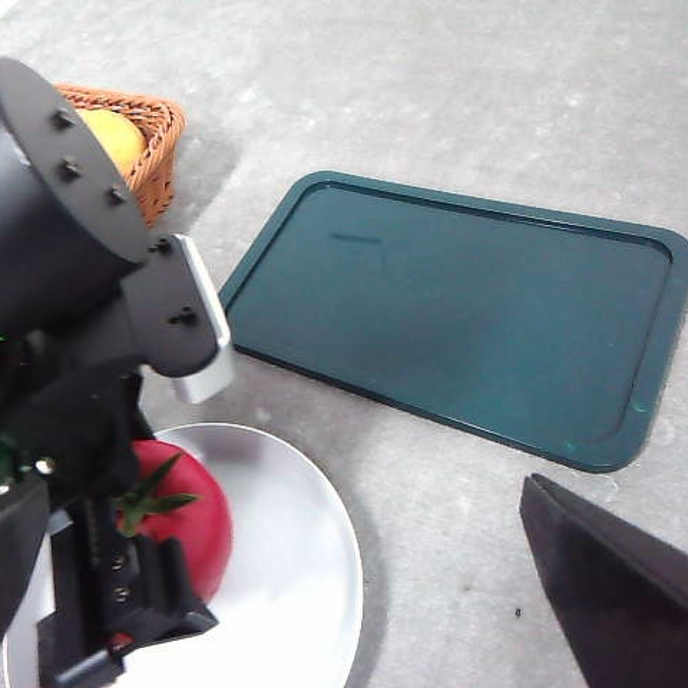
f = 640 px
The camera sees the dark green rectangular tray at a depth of 15.3 inches.
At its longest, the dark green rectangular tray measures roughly 10.5 inches.
